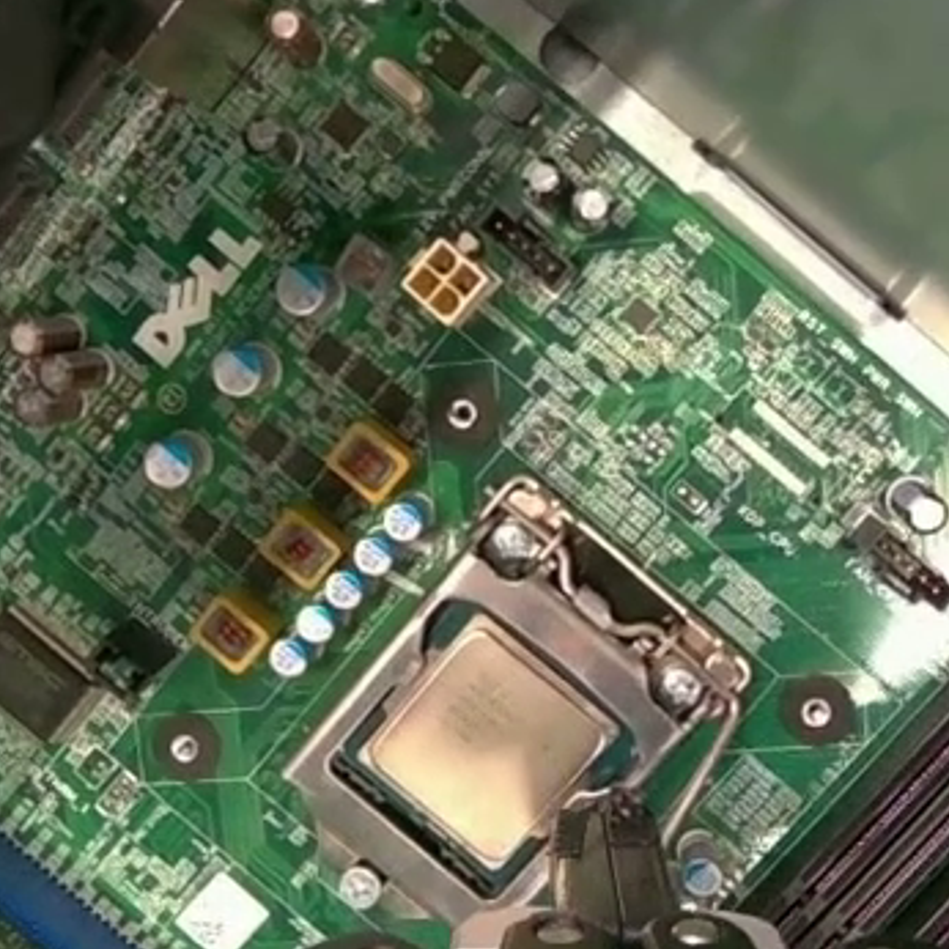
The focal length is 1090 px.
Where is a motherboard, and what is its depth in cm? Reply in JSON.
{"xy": [401, 492], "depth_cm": 17.7}
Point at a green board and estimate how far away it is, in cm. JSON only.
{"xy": [667, 382], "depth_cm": 17.5}
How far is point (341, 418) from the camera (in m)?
0.179
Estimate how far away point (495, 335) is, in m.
0.176
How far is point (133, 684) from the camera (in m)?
0.178
